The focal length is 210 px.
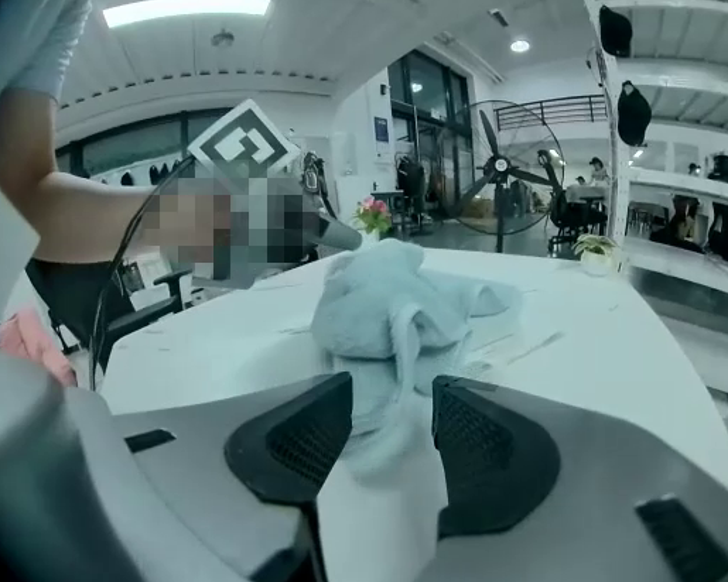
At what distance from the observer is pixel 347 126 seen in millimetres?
2854

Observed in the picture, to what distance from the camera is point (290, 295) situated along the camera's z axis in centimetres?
38.0

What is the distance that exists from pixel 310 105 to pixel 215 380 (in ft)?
12.056

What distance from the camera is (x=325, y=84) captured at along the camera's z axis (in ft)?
7.898

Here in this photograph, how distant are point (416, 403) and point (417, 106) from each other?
5631 millimetres

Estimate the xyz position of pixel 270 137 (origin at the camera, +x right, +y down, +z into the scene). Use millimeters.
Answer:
(-80, -122, 145)

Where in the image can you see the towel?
(376, 303)

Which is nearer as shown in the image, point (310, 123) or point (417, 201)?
point (310, 123)

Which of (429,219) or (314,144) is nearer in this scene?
(314,144)

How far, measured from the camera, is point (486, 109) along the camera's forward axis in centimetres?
83.6

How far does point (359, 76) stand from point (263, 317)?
3408 mm

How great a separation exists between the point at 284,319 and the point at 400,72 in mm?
5674

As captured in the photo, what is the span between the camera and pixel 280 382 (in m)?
0.190

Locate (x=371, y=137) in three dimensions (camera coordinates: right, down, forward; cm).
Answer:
(6.0, -259.3, 311.7)

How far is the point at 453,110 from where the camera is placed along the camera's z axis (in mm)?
4268

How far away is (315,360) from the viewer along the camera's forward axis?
0.213 m

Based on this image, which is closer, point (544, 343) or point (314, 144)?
point (544, 343)

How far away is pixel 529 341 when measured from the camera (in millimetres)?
179
